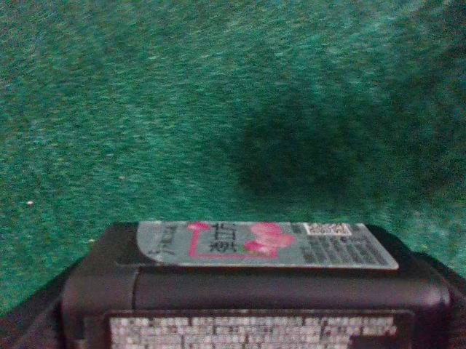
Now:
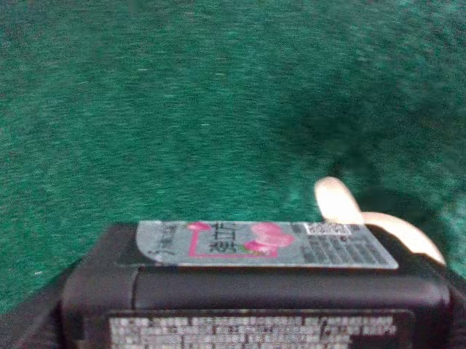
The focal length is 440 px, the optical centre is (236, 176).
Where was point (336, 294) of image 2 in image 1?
moved
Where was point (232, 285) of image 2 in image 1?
moved
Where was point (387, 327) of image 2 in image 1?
moved
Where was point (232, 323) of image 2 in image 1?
moved
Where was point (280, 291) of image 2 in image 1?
moved
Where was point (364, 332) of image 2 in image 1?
moved
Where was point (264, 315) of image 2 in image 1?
moved
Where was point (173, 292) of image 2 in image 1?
moved
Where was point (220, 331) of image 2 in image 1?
moved
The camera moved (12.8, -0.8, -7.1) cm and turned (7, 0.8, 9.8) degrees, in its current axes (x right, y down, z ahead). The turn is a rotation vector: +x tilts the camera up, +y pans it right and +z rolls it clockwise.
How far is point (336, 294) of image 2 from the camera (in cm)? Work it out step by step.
Match in image 1: it moved, so can't triangulate
Depth by eye ≈ 8.7 cm
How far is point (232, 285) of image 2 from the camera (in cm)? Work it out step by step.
Match in image 1: it moved, so can't triangulate
Depth by eye ≈ 8.7 cm
